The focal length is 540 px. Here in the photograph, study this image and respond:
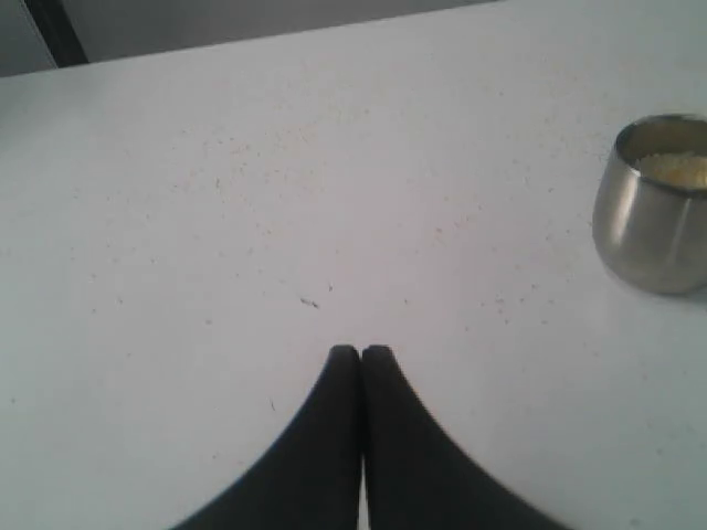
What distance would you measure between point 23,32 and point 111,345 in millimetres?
804

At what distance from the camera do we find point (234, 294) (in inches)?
13.50

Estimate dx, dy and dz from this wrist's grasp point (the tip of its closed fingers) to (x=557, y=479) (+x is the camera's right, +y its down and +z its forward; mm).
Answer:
(86, 70, 115)

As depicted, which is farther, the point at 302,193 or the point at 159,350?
the point at 302,193

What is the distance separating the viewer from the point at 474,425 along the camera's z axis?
0.844ft

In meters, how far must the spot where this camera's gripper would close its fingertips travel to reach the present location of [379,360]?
0.01

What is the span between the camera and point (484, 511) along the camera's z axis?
61 mm

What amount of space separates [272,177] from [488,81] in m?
0.23

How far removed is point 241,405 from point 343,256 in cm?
11.7

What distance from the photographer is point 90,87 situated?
630 millimetres

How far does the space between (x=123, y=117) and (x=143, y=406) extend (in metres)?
0.37

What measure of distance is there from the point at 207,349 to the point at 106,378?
5.6cm

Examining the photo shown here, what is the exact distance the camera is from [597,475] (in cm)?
23.4

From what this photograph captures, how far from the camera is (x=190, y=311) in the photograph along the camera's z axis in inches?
13.28

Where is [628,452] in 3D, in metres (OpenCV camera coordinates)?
(0.120, 0.092, 0.239)

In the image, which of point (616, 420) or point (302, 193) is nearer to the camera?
point (616, 420)

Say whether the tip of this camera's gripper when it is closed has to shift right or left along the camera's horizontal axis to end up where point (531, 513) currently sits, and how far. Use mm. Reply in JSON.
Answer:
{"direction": "right", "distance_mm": 18}

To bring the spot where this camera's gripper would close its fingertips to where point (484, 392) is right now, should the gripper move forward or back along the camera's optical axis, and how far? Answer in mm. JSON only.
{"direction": "forward", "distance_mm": 150}

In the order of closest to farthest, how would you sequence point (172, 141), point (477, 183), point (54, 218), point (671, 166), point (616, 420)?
point (616, 420)
point (671, 166)
point (477, 183)
point (54, 218)
point (172, 141)

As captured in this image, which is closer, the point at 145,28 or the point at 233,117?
the point at 233,117

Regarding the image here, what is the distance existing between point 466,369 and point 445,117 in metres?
0.26

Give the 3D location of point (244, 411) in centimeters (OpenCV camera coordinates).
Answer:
(-5.5, 8.8, 27.9)

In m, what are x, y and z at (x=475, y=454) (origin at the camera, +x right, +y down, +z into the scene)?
(0.056, 0.097, 0.247)

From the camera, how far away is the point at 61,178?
0.48 meters

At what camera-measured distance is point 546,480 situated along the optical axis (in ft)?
0.77

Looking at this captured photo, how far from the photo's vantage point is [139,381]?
30.3 centimetres

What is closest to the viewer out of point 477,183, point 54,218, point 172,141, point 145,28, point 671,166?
point 671,166
